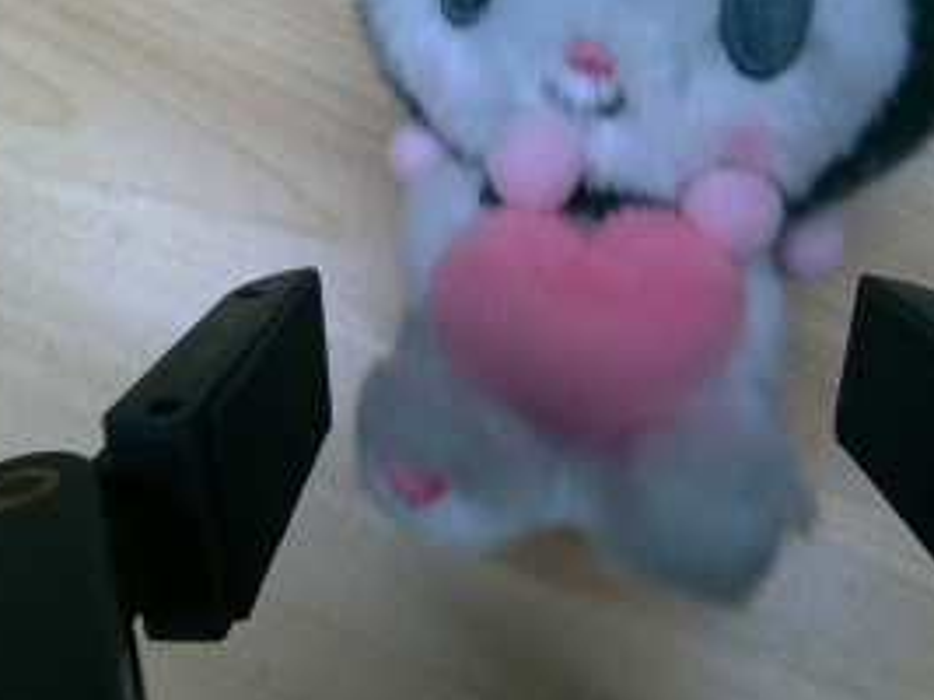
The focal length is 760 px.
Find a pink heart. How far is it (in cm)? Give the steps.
Position in the image: (585, 320)
Edge pixels: (587, 232), (587, 442)
Size in pixels = 442 - 232 = 210 px
Physical size ≈ 2.3 cm
Depth = focal length * physical size / size in pixels = 760 * 2.3 / 210 = 8.3 cm
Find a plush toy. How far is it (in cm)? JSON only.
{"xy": [676, 47], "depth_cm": 7.9}
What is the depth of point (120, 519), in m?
0.066
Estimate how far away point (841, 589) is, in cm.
12.8
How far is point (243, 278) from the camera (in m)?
0.129
